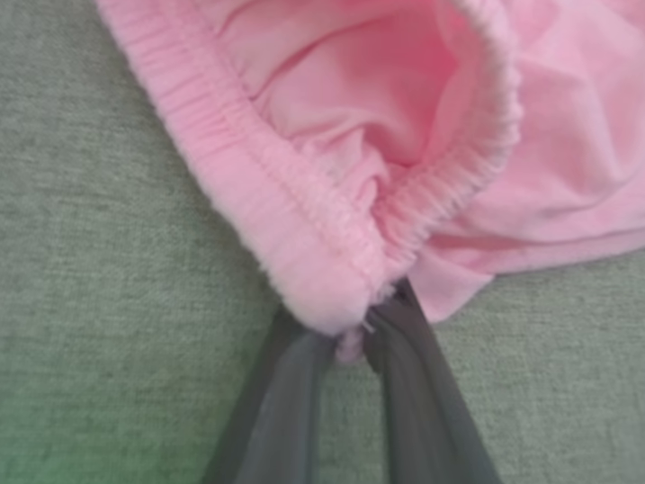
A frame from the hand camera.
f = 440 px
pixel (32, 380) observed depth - 8 cm
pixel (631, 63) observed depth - 12 cm
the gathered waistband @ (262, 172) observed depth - 9 cm
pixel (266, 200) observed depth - 8 cm
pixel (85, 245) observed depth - 8 cm
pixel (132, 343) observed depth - 8 cm
